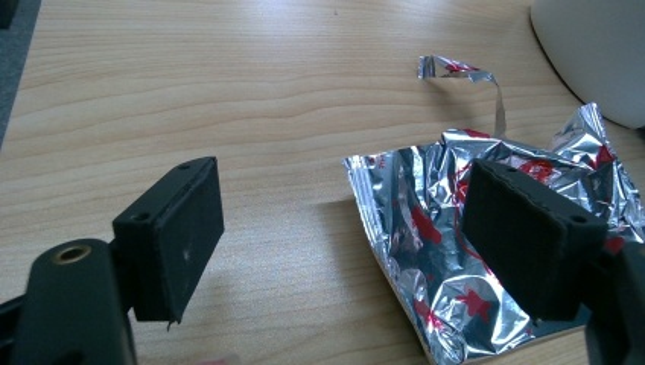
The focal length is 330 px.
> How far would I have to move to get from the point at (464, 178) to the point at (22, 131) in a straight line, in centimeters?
20.5 centimeters.
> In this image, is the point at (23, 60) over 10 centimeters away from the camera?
Yes.
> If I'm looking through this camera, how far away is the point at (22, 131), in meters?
0.146 meters.
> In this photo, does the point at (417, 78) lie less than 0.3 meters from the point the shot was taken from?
Yes.
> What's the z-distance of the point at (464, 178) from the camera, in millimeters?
161 millimeters.
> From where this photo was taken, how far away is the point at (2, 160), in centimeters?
13.7 centimeters.
